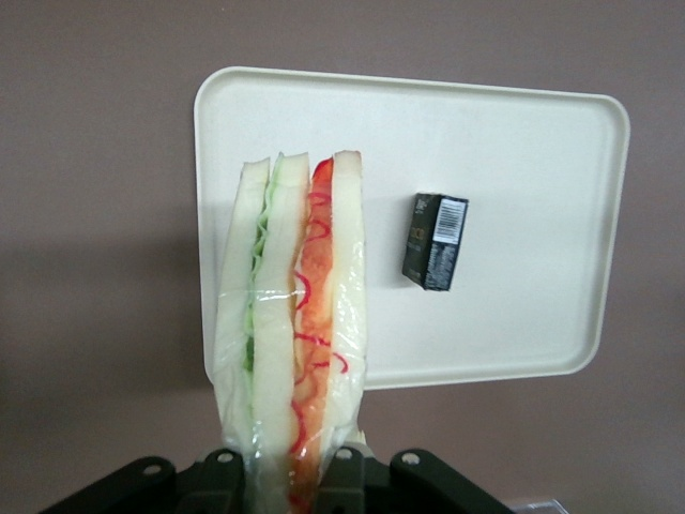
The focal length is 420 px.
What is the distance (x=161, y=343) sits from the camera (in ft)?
1.122

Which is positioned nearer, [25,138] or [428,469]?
[428,469]

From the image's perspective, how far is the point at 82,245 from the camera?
31.7 cm

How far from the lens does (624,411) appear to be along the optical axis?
45.1 centimetres

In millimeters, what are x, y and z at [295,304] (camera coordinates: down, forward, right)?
(13, 129, -15)

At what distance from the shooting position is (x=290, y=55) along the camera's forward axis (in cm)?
32.0

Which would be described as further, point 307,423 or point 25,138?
point 25,138

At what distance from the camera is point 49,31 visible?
288 millimetres

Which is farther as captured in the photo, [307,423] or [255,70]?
[255,70]

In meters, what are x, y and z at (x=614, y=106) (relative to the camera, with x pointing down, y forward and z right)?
(-0.143, 0.377, 0.247)

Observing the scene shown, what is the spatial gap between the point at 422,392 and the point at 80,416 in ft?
0.977

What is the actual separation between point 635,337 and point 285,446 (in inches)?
18.02

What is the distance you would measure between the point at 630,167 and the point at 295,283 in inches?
15.83

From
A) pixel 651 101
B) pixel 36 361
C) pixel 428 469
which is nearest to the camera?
pixel 428 469

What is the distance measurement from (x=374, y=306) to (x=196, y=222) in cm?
16.6

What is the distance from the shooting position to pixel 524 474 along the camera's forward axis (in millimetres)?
441

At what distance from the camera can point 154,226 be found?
0.324m

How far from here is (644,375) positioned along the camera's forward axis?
0.446 m

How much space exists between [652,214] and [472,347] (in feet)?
0.735

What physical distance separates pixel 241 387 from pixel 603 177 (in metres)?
0.403

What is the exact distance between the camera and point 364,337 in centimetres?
13.2

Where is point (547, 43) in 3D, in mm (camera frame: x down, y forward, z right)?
(-189, 356, 175)

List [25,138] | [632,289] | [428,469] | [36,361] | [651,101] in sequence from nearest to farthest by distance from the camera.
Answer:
[428,469]
[25,138]
[36,361]
[651,101]
[632,289]
